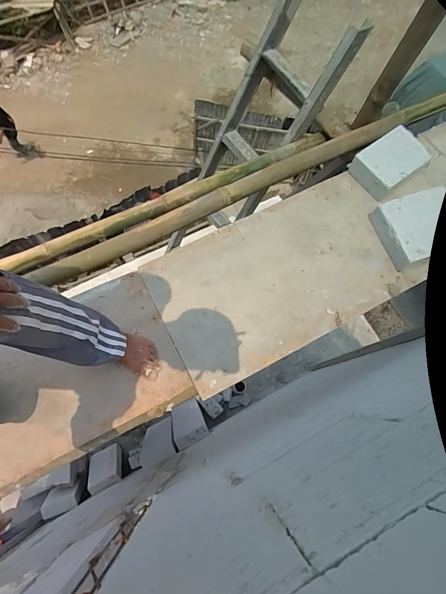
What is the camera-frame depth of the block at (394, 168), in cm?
107.3
